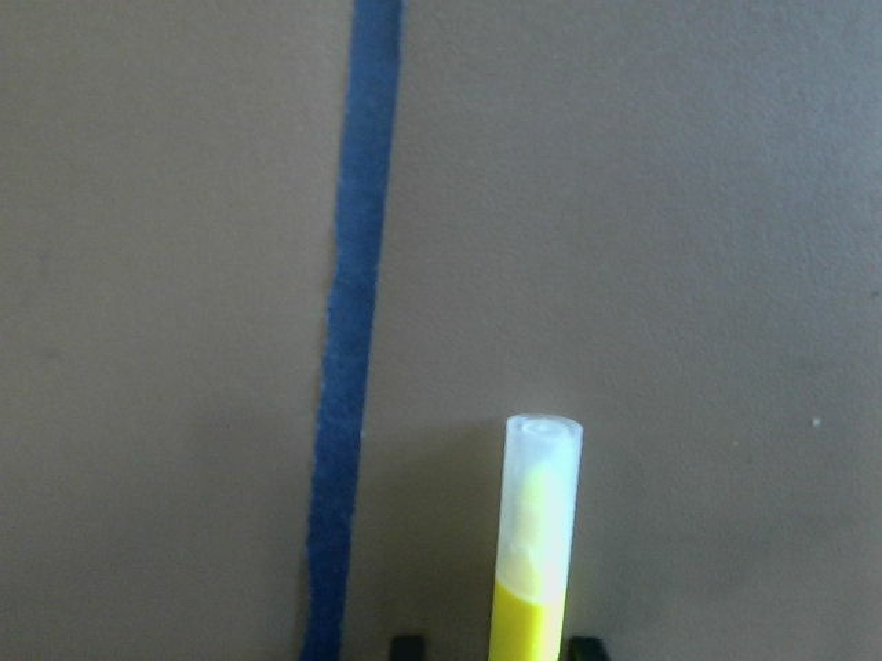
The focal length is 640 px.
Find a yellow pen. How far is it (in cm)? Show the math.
Pixel: (543, 444)
Opposite edges: (499, 536), (571, 542)
Apparent span = √((571 - 499)² + (542 - 536)²) = 72 px
True span ≈ 1.6 cm
Distance from the camera = focal length × true span / apparent span = 640 × 1.6 / 72 = 14.2 cm
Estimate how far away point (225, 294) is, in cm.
13.4
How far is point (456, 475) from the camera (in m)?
0.143
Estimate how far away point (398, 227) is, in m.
0.132
